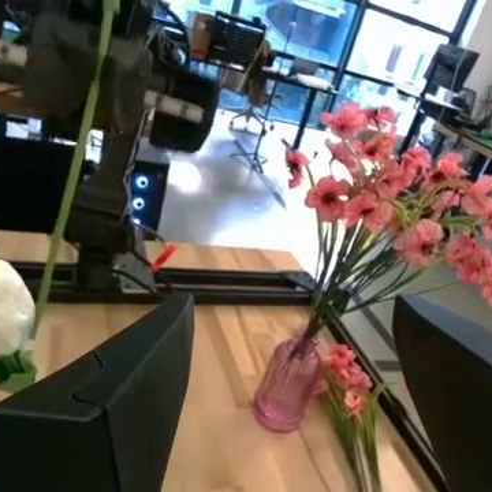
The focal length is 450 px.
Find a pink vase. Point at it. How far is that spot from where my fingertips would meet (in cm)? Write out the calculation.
Where the fingertips would meet: at (305, 317), depth: about 10.9 cm
Pink vase: at (284, 391), depth: about 51.2 cm
Forward = object depth - fingertip depth = 51.2 - 10.9 = 40.3 cm
Right of the fingertips: about 1.5 cm
Down from the fingertips: about 15.5 cm
Straight-line distance = sqrt(forward^2 + right^2 + down^2) = sqrt(40.3^2 + 1.5^2 + 15.5^2) = 43.2 cm
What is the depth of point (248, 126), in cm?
480.8
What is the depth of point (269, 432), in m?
0.523
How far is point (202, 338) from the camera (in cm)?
63.5
